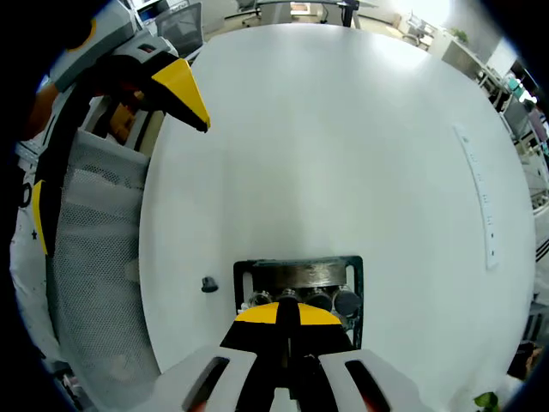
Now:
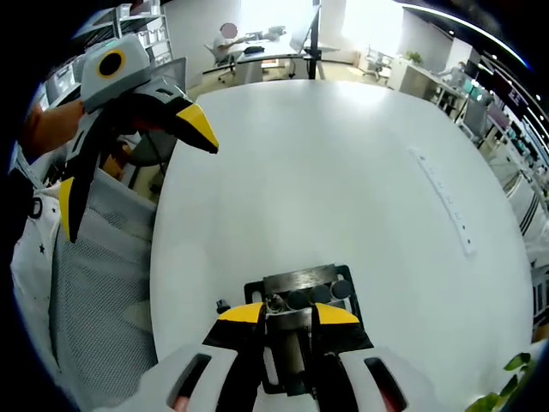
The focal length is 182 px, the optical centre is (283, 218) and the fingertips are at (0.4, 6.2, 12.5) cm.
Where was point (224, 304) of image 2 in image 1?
[211, 283]
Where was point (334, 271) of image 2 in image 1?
[344, 267]
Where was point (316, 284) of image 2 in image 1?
[319, 285]
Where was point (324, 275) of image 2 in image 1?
[331, 275]
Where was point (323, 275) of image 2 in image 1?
[330, 275]
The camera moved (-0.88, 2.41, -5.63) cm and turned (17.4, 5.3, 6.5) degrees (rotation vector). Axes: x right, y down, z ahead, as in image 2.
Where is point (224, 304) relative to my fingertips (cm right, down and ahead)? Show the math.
Same point in image 1: (211, 283)
Lens distortion: large, but it mostly cancels out here
With the camera's turn undone = (211, 283) rotated by (-17.4, -5.3, -6.5) degrees = (188, 372)
Parallax in y = 372 - 304 = 68 px
Pixels from centre = 372 - 218 = 154 px
Depth = (focal length · move down - pixels from centre · move ahead) / parallax = (182 · 2.41 - 154 · (-5.63)) / 68 = (438.62 - (-867.02)) / 68 = 1305.64 / 68 = 19.2 cm
Right of the camera ≈ -7.1 cm
Down from the camera ≈ 10.2 cm
From the fingertips = (right, down, depth) - fingertips = (-7.1, 10.2, 19.2) - (0.4, 6.2, 12.5) = (-7.5, 4.0, 6.7) cm
Would closing now pinch that exact spot? no
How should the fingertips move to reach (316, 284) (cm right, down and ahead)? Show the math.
Same point in image 1: (319, 285)
Lens distortion: small
With the camera's turn undone = (319, 285) rotated by (-17.4, -5.3, -6.5) degrees = (318, 351)
Parallax in y = 351 - 284 = 67 px
Pixels from centre = 351 - 218 = 133 px
Depth = (focal length · move down - pixels from centre · move ahead) / parallax = (182 · 2.41 - 133 · (-5.63)) / 67 = (438.62 - (-748.79)) / 67 = 1187.41 / 67 = 17.7 cm
Right of the camera ≈ 3.4 cm
Down from the camera ≈ 6.8 cm
From the fingertips = (right, down, depth) - fingertips = (3.4, 6.8, 17.7) - (0.4, 6.2, 12.5) = (3.0, 0.6, 5.2) cm
Would closing now pinch that exact spot? no
